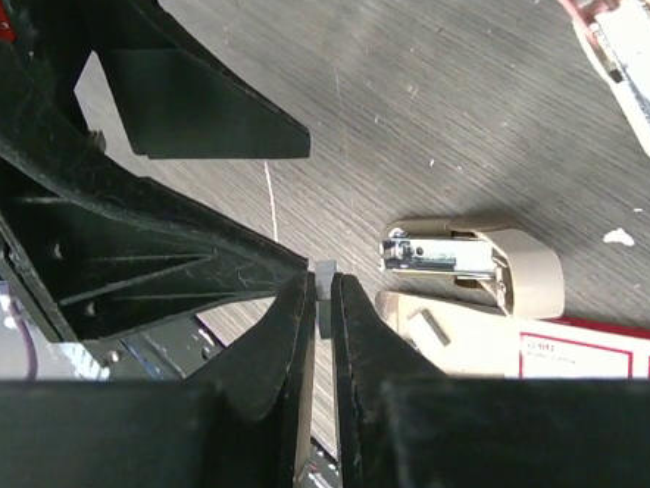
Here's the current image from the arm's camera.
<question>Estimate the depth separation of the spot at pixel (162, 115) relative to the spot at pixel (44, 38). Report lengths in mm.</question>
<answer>54mm</answer>
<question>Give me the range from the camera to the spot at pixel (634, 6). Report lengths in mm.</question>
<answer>183mm</answer>
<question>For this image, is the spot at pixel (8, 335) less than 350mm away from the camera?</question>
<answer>no</answer>
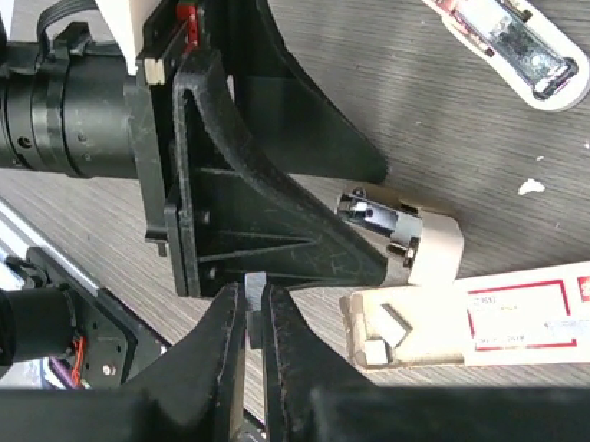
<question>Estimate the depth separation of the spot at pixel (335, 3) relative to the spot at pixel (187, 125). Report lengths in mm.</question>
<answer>137mm</answer>
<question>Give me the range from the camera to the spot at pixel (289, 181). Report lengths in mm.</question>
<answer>210mm</answer>
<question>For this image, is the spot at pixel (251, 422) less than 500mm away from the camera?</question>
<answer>yes</answer>
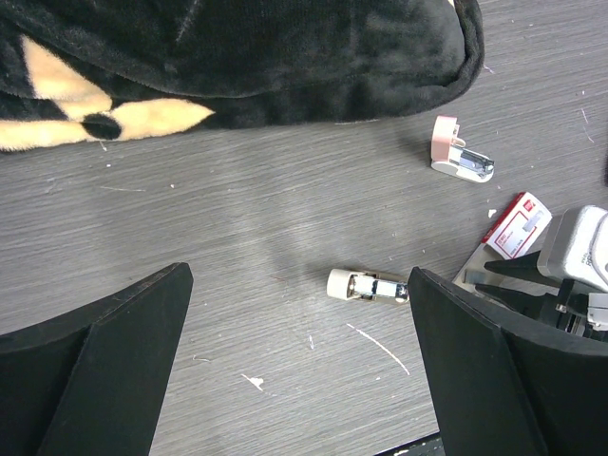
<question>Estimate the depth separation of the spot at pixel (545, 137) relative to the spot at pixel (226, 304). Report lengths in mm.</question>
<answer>55mm</answer>
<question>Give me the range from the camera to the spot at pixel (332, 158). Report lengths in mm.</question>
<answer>349mm</answer>
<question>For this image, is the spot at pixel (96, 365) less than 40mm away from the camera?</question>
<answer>no</answer>
